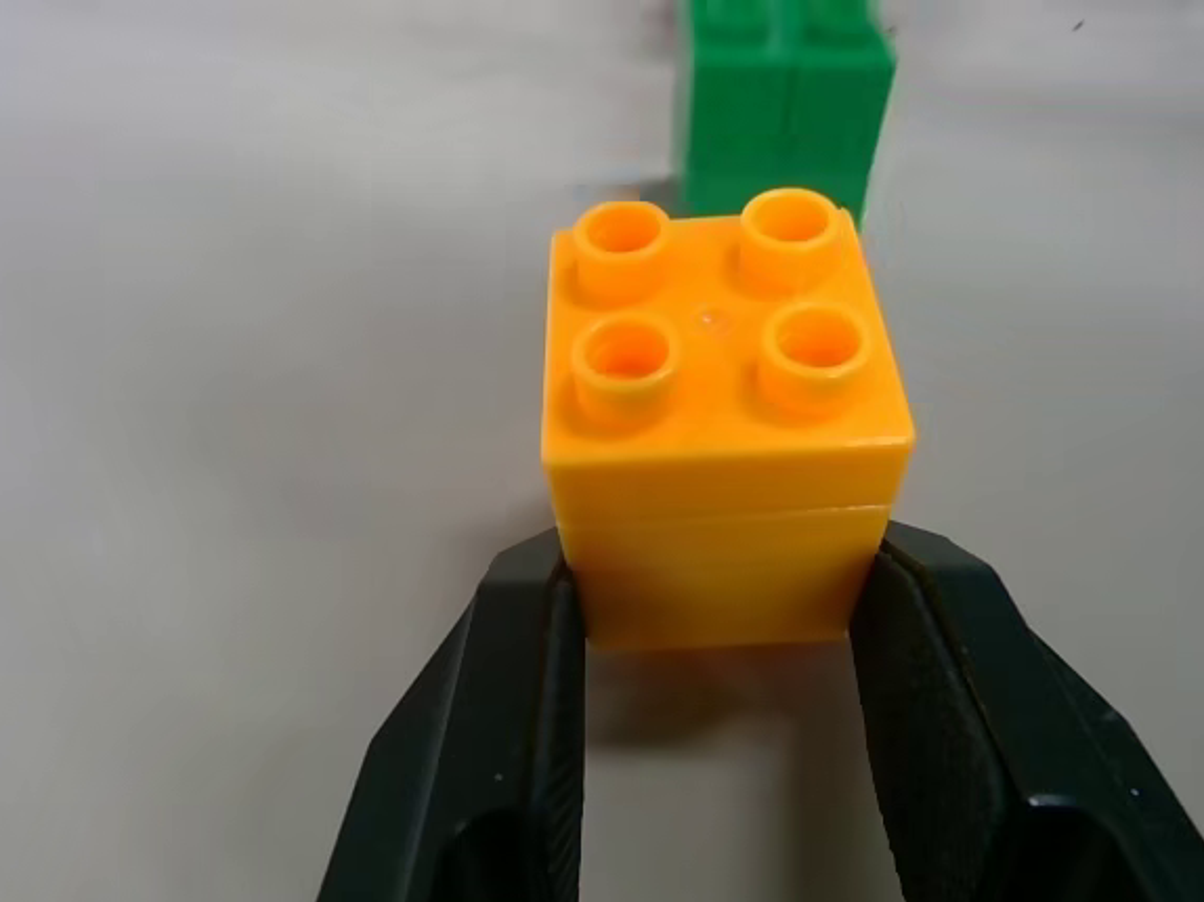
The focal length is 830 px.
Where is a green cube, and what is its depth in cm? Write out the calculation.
Pixel: (785, 95)
Opposite edges: (678, 102), (883, 113)
Apparent size = √((883 - 678)² + (113 - 102)²) = 205 px
Real size ≈ 3.2 cm
Depth = focal length · real size / apparent size = 830 · 3.2 / 205 = 13.0 cm
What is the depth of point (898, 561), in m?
0.085
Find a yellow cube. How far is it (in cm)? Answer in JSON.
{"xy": [724, 420], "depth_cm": 7.6}
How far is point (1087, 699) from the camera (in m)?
0.065
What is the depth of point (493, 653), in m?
0.073
